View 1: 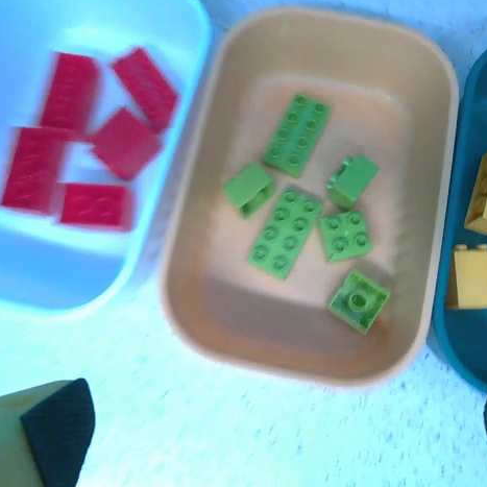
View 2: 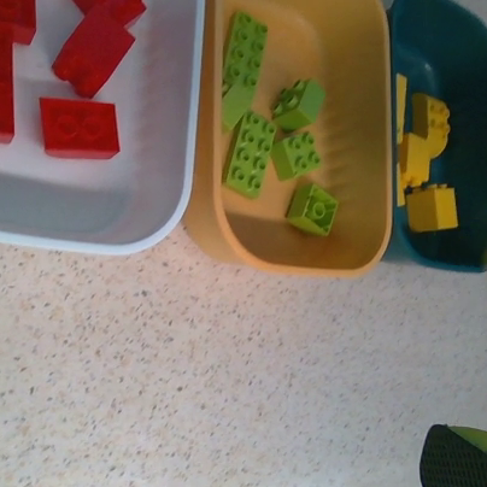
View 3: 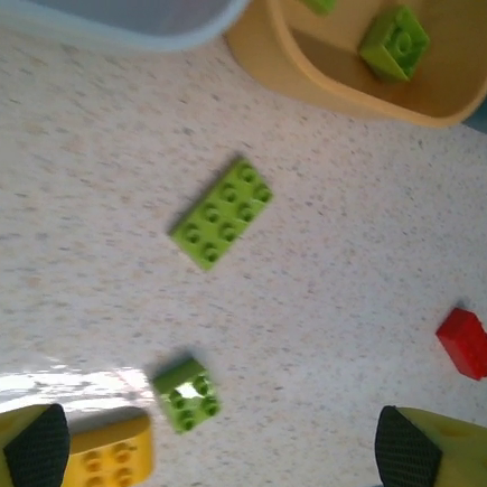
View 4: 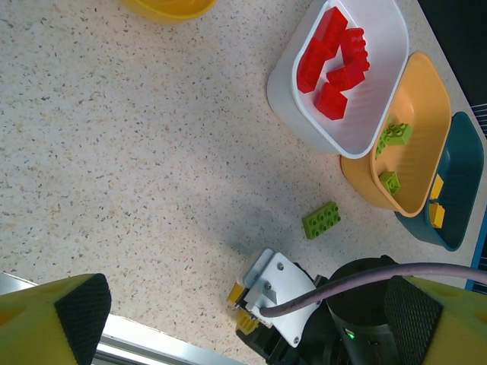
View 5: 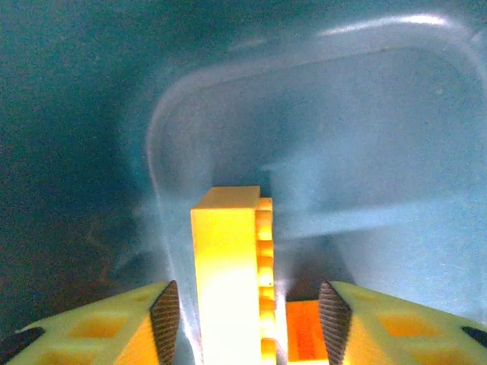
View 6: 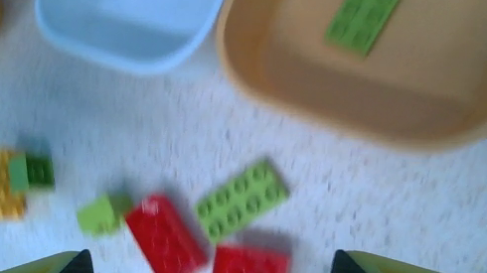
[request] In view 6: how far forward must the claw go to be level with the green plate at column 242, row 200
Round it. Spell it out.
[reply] six inches
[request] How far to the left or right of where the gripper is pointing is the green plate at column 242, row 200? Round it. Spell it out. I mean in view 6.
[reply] one inch right
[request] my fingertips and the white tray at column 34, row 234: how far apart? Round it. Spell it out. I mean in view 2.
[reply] seven inches
